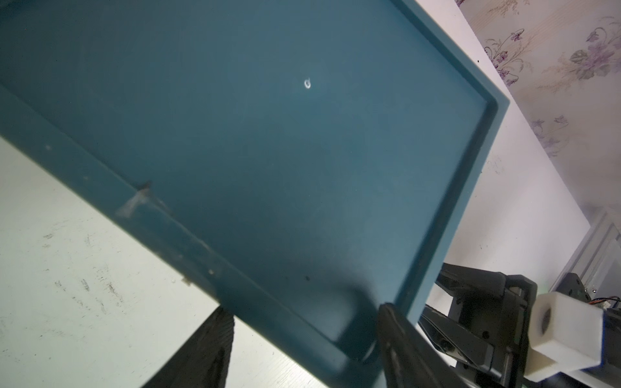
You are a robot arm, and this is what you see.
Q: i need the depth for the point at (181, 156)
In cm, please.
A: 8.8 centimeters
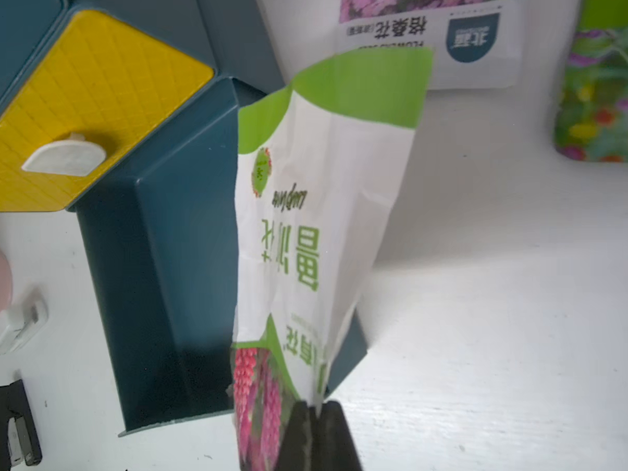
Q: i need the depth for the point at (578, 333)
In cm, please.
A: 17.8 centimeters
